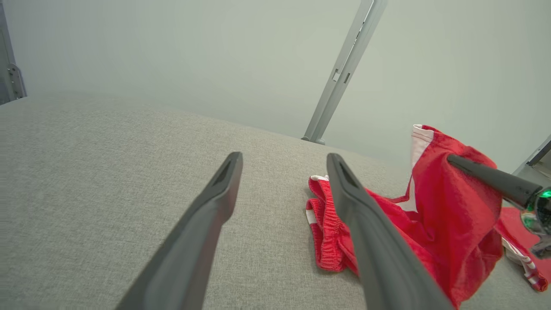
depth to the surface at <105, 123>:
0.310 m
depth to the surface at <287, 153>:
0.391 m
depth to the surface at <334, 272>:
0.220 m
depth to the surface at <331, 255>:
0.207 m
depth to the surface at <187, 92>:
0.687 m
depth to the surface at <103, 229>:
0.186 m
